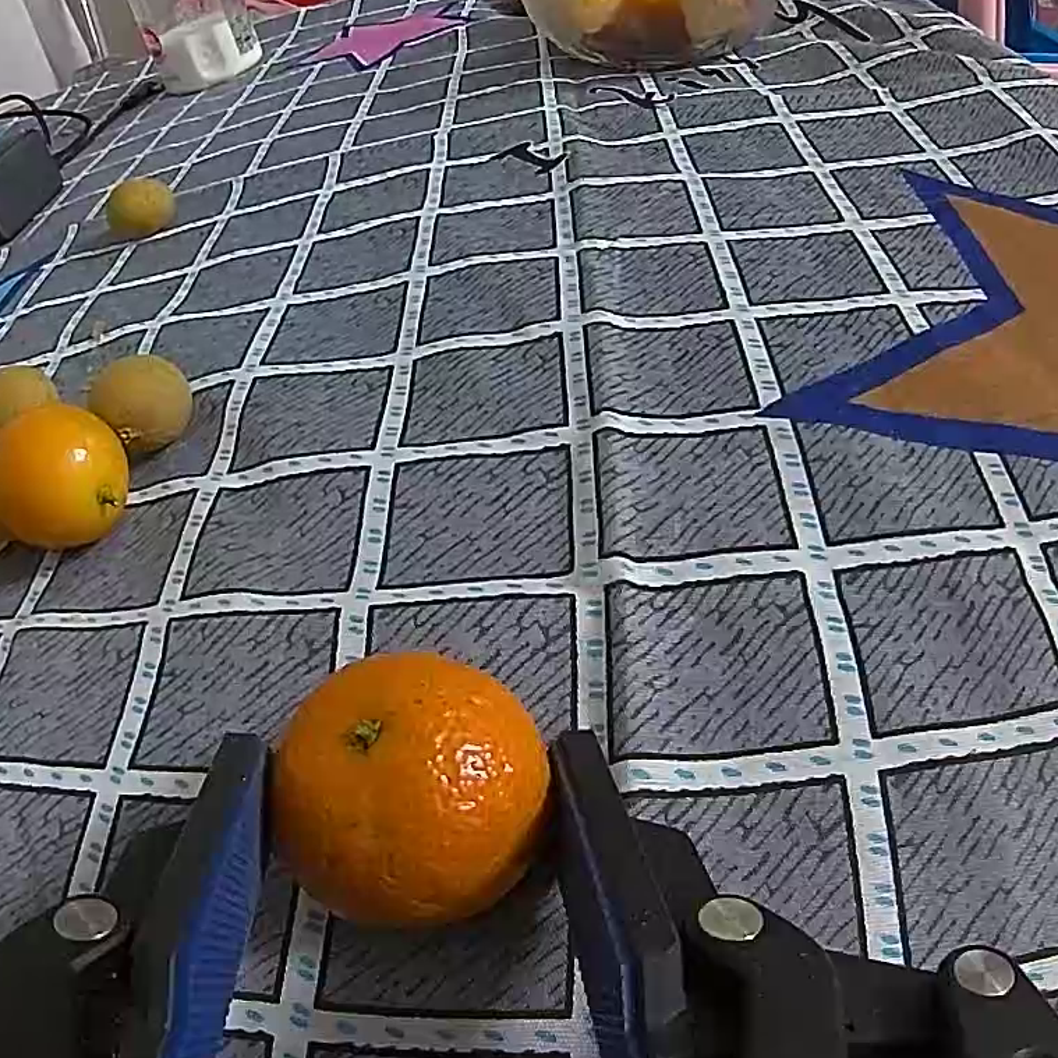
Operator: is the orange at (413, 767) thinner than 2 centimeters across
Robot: no
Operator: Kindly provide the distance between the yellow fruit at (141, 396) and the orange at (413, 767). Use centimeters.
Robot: about 13.7 centimeters
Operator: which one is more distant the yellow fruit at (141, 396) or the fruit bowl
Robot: the fruit bowl
